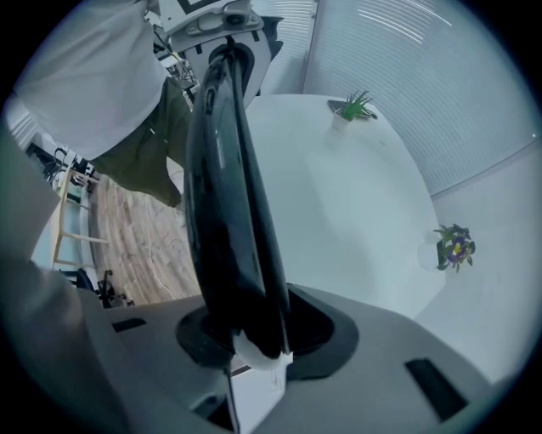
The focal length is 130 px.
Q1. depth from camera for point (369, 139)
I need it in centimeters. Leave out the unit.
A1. 31.0

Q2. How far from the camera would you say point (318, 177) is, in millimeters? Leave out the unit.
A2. 267

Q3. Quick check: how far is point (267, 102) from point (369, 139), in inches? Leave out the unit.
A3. 13.8

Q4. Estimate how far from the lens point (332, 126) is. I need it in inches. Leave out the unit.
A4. 12.4

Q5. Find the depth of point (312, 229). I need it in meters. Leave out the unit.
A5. 0.238

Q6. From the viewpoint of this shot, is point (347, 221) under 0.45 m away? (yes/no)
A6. Yes.

